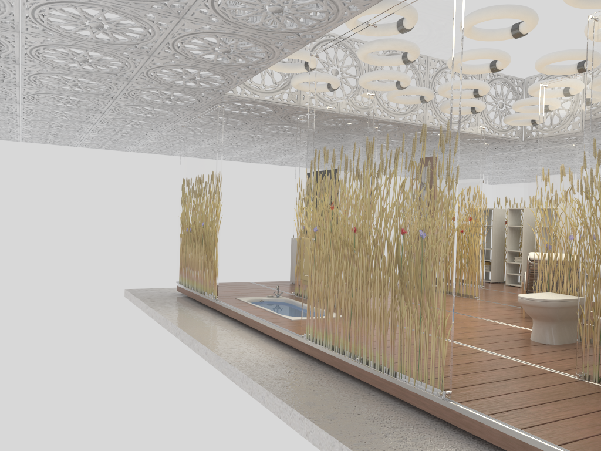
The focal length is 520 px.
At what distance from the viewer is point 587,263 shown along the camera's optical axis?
12.1 feet

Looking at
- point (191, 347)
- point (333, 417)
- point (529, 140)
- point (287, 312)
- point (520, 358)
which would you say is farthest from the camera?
point (529, 140)

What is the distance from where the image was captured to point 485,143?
30.5 feet

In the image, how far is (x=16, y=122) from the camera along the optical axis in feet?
32.4

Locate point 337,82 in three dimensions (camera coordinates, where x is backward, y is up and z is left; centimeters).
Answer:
(-431, 118, -31)

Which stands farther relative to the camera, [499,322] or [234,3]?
[234,3]

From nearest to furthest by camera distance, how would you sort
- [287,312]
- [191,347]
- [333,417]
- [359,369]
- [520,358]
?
[333,417]
[359,369]
[520,358]
[191,347]
[287,312]

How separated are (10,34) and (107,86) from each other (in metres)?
1.89

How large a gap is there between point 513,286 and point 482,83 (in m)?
4.31

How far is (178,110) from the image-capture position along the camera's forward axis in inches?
328

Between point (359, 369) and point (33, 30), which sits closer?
point (359, 369)

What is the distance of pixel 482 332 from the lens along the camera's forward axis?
5308 millimetres

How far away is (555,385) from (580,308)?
58 cm

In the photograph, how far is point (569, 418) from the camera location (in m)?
2.95

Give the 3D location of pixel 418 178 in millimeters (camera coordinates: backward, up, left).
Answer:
(-3406, 309, -770)

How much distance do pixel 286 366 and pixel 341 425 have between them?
51.5 inches

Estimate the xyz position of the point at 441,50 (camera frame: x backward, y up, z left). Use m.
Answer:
(-3.25, 1.09, -0.88)

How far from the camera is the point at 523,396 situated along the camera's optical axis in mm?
3309

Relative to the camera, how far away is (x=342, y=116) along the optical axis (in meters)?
4.23

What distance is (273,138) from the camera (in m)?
10.8

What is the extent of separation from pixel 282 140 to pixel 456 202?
26.6ft

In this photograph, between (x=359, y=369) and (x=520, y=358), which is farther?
(x=520, y=358)

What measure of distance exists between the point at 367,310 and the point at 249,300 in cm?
342
